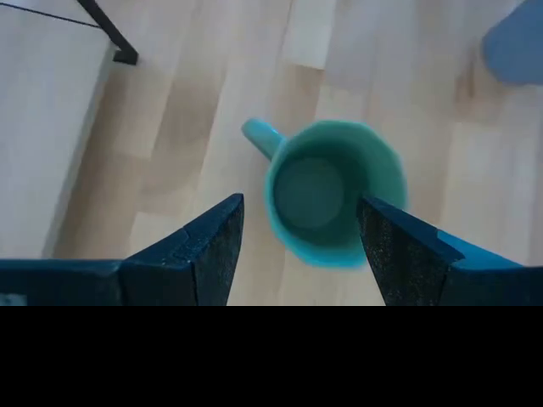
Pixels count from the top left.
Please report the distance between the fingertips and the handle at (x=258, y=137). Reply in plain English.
My estimate: 3.2 inches.
